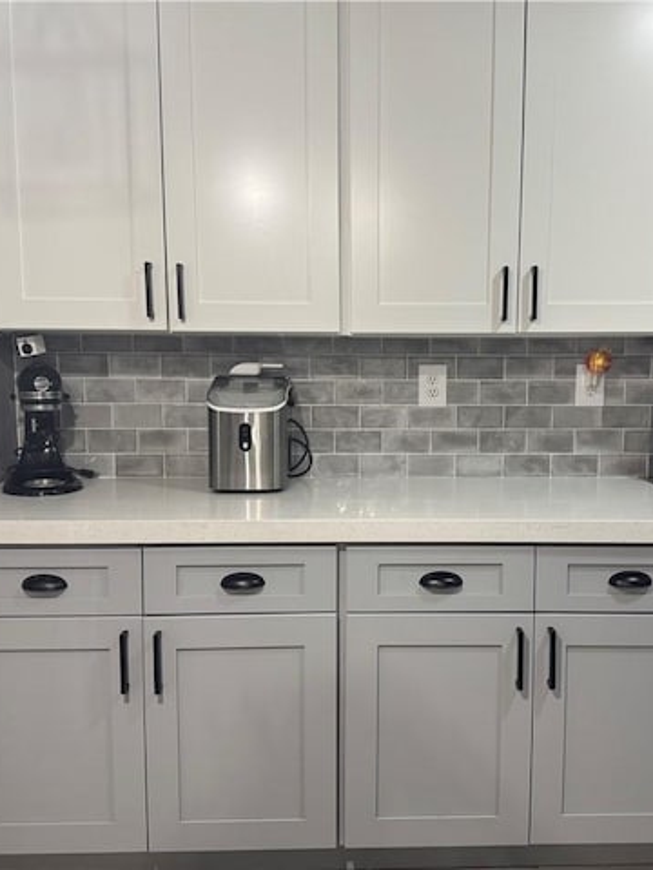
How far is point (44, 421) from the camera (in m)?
1.980
